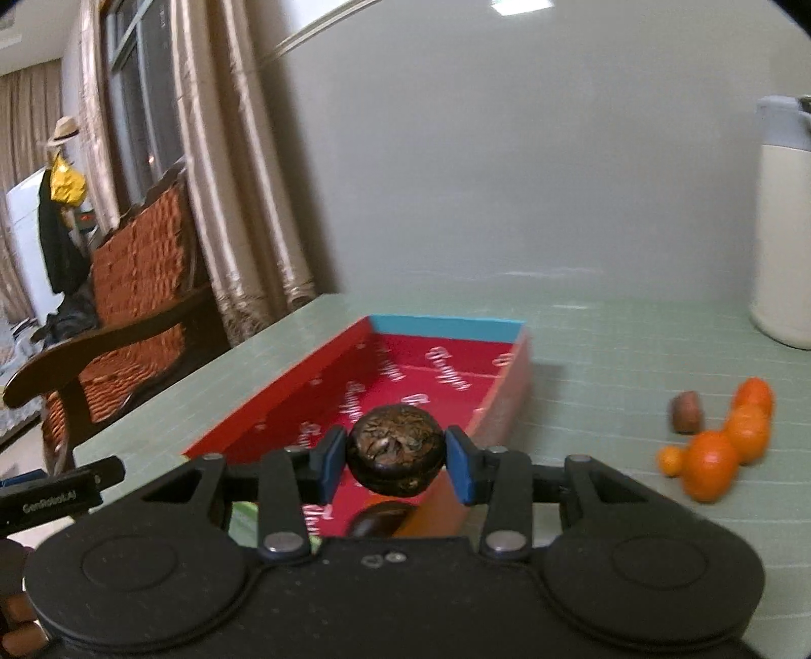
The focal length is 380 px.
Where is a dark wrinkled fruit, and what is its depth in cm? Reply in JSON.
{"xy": [395, 448], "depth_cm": 11.5}
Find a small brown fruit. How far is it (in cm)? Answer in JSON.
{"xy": [688, 411], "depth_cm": 20.0}
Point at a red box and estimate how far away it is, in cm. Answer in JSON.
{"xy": [432, 374], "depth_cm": 36.4}
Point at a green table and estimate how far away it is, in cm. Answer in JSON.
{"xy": [609, 356], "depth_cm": 32.8}
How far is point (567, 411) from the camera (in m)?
0.28
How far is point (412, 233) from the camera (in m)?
0.62
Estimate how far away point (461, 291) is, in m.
0.61
